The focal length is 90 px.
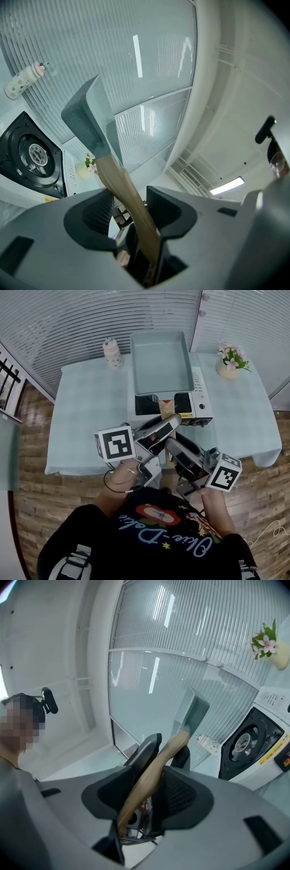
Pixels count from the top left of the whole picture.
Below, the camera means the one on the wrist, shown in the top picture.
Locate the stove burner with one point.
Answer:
(36, 153)

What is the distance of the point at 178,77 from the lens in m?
0.779

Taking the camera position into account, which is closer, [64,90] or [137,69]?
[64,90]

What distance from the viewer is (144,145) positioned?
1189mm

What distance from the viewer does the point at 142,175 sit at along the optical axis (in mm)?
2096

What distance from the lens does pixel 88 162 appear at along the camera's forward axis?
0.501 m

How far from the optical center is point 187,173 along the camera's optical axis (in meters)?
3.214

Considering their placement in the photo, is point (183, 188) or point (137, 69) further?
point (183, 188)

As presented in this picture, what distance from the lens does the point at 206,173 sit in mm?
2897

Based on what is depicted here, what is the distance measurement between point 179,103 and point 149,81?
0.713 metres

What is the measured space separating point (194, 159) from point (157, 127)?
282.1 centimetres

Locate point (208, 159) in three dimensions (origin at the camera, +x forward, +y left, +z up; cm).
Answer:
(264.2, -218.1, -48.0)

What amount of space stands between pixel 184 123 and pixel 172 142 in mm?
482

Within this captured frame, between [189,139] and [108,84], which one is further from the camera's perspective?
[189,139]

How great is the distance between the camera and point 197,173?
319.3cm

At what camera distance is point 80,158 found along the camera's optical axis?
0.610 m

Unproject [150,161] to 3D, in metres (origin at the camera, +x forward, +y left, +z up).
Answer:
(1.749, -0.113, -0.331)

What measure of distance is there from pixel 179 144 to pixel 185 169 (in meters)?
1.541
